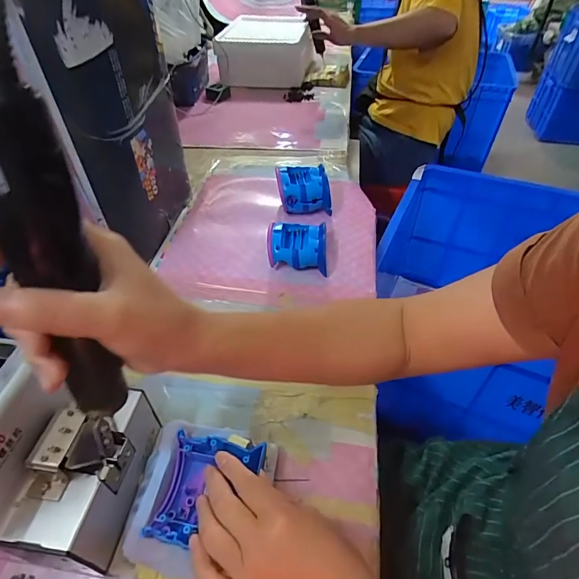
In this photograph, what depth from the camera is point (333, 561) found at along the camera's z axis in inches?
10.13

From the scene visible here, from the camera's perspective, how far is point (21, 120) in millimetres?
146

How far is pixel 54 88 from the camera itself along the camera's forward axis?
0.370m

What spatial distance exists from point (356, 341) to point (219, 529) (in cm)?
17.6

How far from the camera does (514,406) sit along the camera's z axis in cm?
59.8

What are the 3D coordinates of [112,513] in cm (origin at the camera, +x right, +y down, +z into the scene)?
(-15.0, 19.0, 31.8)

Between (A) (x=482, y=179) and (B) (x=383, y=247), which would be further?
(A) (x=482, y=179)

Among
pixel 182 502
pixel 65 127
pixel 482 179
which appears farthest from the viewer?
pixel 482 179

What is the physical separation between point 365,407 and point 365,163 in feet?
3.050

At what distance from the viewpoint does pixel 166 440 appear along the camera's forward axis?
0.342 metres

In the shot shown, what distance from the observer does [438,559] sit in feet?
1.281

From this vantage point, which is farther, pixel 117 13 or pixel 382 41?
pixel 382 41

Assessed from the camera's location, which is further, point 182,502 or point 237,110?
point 237,110

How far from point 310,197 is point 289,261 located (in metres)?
0.138

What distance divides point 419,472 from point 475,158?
4.485ft

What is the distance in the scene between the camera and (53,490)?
275 millimetres

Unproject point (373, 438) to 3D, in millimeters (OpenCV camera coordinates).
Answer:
(88, 156, 392)

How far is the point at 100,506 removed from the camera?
314mm

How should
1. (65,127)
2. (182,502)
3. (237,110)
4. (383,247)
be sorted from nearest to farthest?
(182,502) → (65,127) → (383,247) → (237,110)

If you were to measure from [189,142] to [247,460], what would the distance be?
84.2 centimetres

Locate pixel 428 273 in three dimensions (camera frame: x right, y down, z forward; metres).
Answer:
(0.394, -0.044, 1.061)

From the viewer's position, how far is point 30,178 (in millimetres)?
157

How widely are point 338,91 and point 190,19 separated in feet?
1.479
